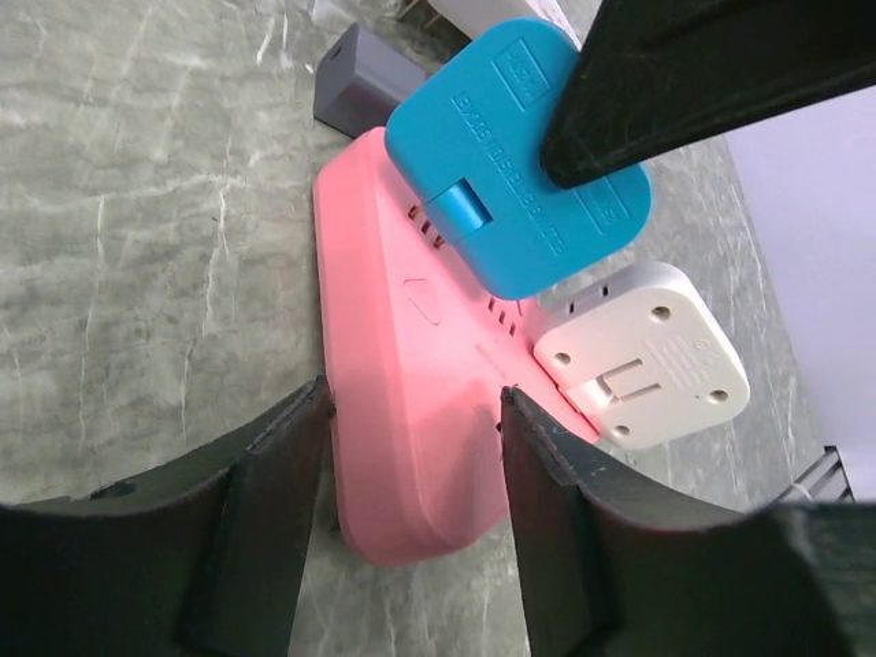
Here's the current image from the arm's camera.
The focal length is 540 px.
If crop_x is updated from the white adapter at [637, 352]'s center x to the pink power strip's center x, does the crop move toward the left or right?
left
Counting objects from the left edge of the photo, would the white adapter be counted before the pink power strip?
no
If you rotated this photo by 180 degrees, would the small grey block at [363, 78] be the lower of the two, compared with the white adapter?
yes
Once the picture is rotated 180 degrees, which would have the smaller top-origin y pixel value, the pink power strip or the small grey block at [363, 78]?
the pink power strip
